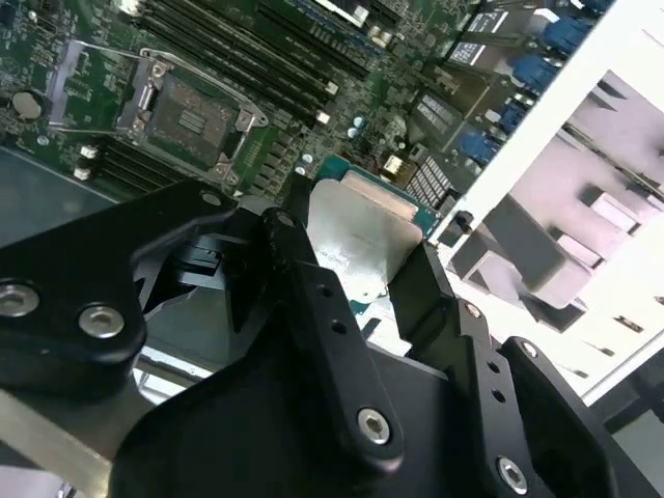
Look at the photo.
In this image, the depth of the cpu at column 358, row 242 is roughly 14.4 cm.
Between the point at column 478, row 277 and the point at column 446, row 476, the nearer to the camera turns out to be the point at column 446, row 476.
When the point at column 507, row 310 and the point at column 302, row 97 are compared by camera distance, the farther is the point at column 507, row 310.
In this photo, of the point at column 63, row 291 and the point at column 306, row 92, the more distant one is the point at column 306, row 92.
The depth of the point at column 104, row 167 is 33.7 cm.
